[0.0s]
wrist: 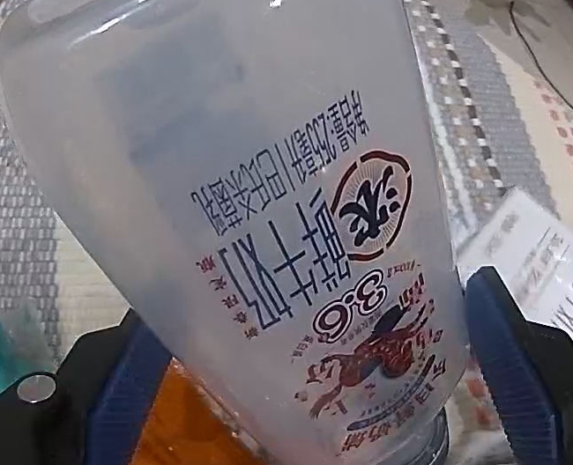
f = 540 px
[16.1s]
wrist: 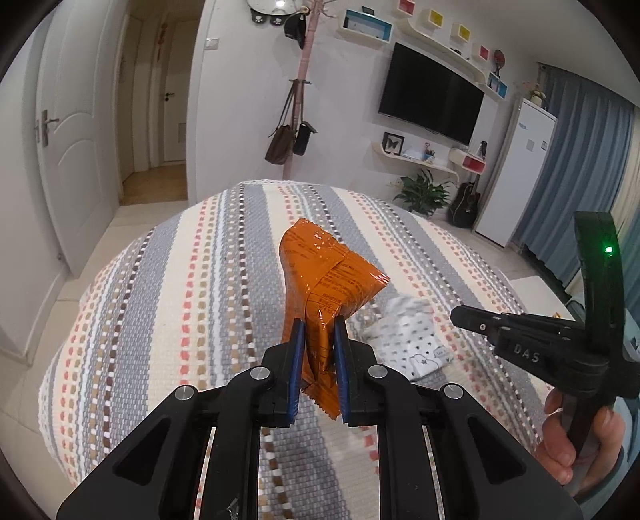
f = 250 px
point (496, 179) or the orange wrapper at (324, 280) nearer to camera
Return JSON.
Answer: {"value": "orange wrapper at (324, 280)"}
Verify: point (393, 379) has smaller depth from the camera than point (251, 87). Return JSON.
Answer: {"value": true}
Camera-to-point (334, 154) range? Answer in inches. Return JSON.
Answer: {"value_in": 67.4}
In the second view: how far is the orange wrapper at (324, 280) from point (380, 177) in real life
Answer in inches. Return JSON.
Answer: {"value_in": 79.2}
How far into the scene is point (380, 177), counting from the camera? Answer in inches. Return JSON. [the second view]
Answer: {"value_in": 75.9}
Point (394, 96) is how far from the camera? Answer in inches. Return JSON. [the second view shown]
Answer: {"value_in": 56.6}
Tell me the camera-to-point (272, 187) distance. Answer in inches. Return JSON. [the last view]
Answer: {"value_in": 15.7}
